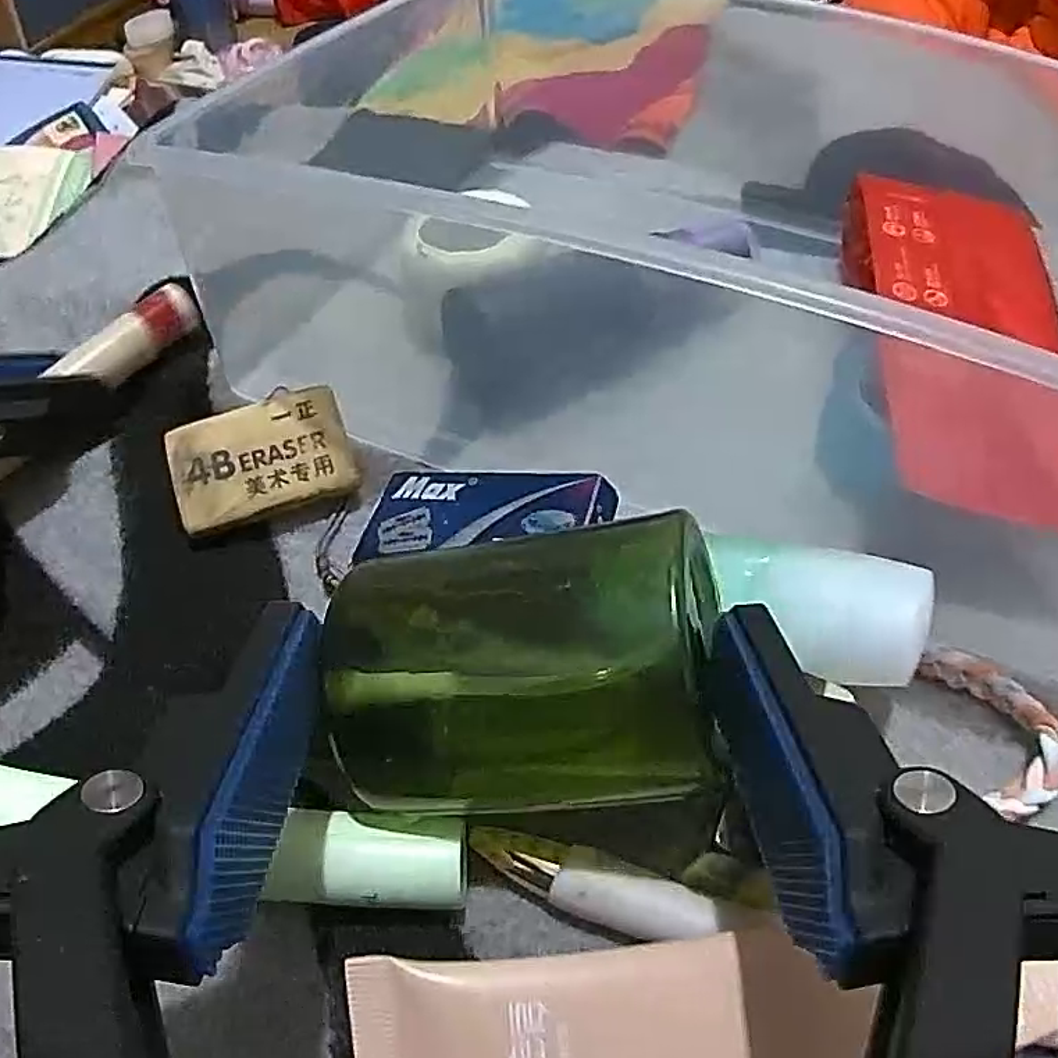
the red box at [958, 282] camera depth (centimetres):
19.3
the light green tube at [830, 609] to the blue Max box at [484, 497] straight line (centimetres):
7.1
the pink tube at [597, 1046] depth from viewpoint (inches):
3.4
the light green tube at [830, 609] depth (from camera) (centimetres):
12.8
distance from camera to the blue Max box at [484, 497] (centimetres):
16.9
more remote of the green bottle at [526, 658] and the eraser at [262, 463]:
eraser
